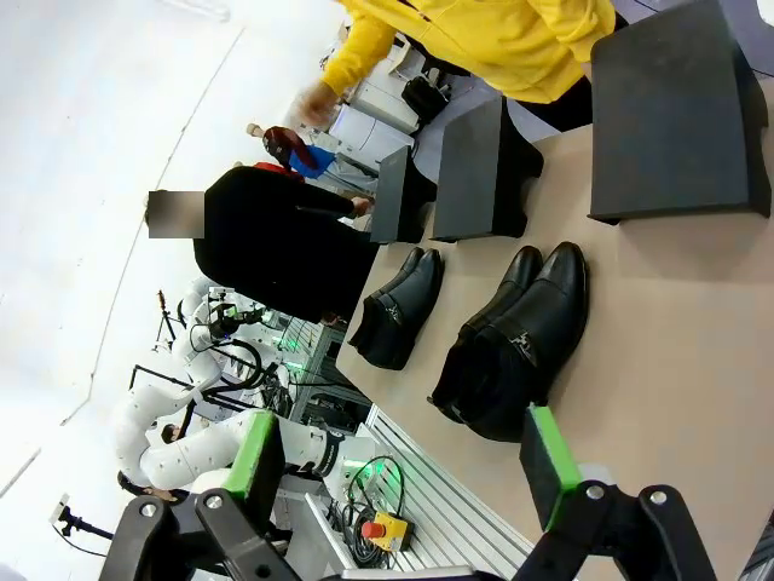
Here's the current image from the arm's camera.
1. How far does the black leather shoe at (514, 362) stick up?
9.6 centimeters.
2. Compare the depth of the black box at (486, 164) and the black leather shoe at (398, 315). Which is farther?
The black leather shoe.
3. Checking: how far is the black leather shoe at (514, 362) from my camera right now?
49.0 centimeters.
